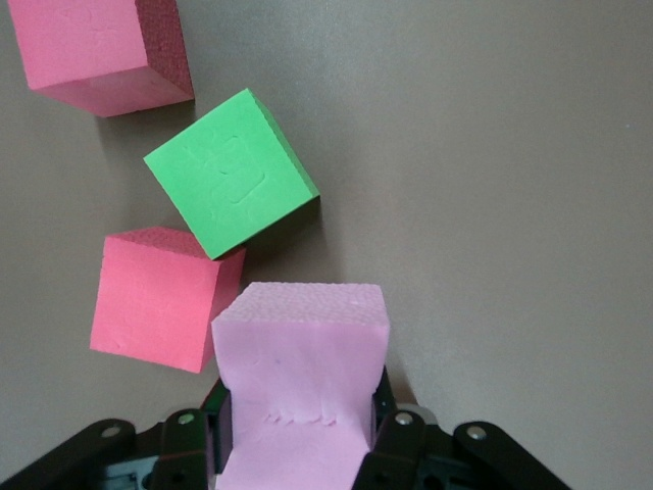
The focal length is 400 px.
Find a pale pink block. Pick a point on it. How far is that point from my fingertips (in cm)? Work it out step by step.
Where the fingertips would meet: at (304, 398), depth ≈ 16.4 cm
Pale pink block: at (300, 347), depth ≈ 13.6 cm
Ahead = object depth − fingertip depth = 13.6 − 16.4 = -2.8 cm
Right of the fingertips ≈ 0.0 cm
Down from the fingertips ≈ -2.8 cm
Distance = √(ahead² + right² + down²) = √((-2.8)² + 0.0² + (-2.8)²) = 4.0 cm
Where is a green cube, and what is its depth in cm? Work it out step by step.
Position in the image: (232, 174)
Opposite edges: (197, 122), (265, 226)
Size in the image = √((265 − 197)² + (226 − 122)²) = 124 px
Physical size ≈ 5.9 cm
Distance from the camera = focal length × physical size ÷ size in the image = 400 × 5.9 ÷ 124 = 19.0 cm
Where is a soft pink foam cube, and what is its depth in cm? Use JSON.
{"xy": [161, 291], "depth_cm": 20.1}
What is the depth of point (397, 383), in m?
0.269
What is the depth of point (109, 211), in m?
0.255
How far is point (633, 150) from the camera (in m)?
0.245
